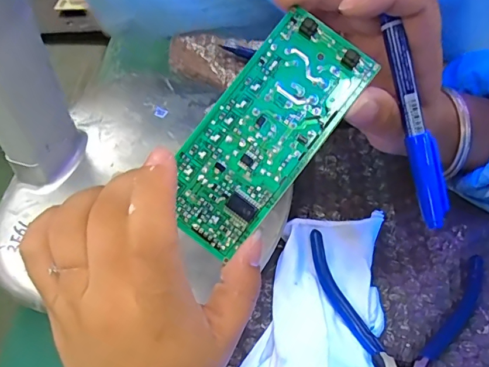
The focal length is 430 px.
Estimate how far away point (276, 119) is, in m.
0.18
